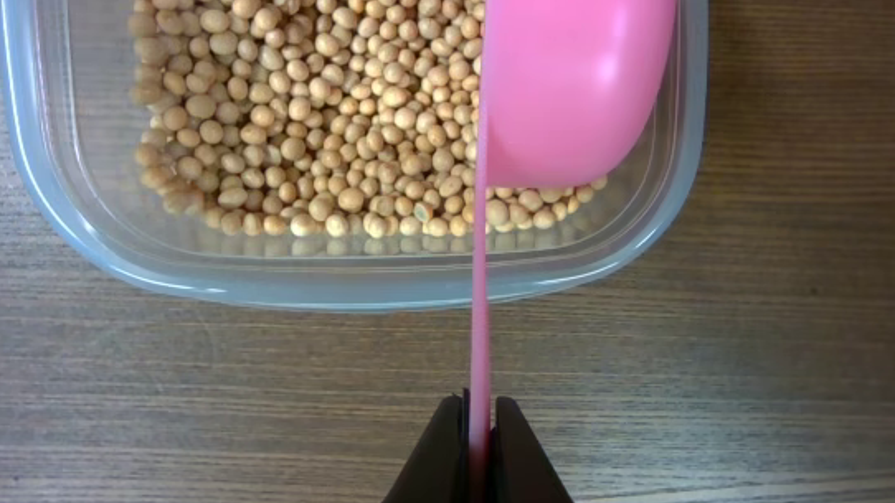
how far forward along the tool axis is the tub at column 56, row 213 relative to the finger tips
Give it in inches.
1.4 in
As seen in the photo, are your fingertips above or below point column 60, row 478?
Above
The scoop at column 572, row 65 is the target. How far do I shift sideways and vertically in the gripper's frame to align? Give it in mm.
Right: 16 mm and up: 58 mm
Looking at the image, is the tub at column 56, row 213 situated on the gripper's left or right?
Left
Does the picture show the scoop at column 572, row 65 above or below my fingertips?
Above
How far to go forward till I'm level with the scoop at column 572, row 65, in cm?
2.5 cm
